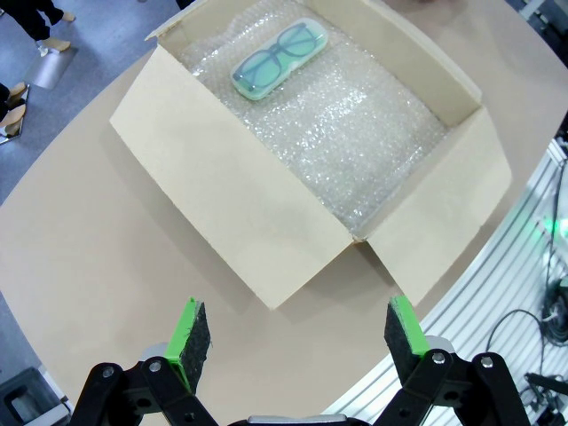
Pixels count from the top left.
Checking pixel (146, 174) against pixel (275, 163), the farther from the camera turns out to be pixel (146, 174).
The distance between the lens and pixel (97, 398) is 7.4 cm.
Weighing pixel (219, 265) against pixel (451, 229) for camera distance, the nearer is pixel (451, 229).
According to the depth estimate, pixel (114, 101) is 44.5 cm from the camera.
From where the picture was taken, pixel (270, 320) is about 40.7 cm away.
